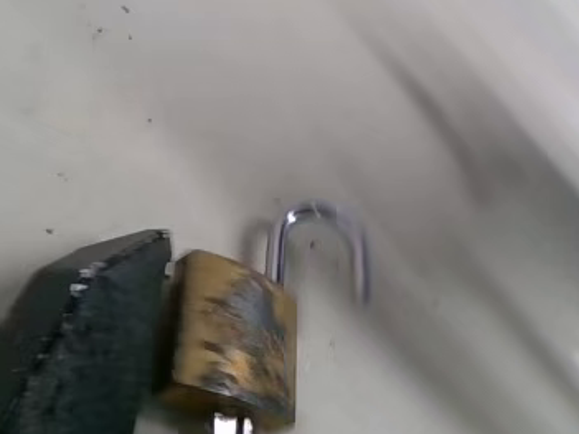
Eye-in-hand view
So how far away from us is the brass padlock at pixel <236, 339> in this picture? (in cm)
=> approximately 10.0 centimetres
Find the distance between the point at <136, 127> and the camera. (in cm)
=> approximately 12.2 centimetres
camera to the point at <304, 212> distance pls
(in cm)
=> approximately 13.7 centimetres
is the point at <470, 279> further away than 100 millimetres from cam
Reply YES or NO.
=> YES
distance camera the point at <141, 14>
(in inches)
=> approximately 5.4 inches
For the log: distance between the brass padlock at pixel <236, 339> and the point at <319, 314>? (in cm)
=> approximately 3.0 centimetres
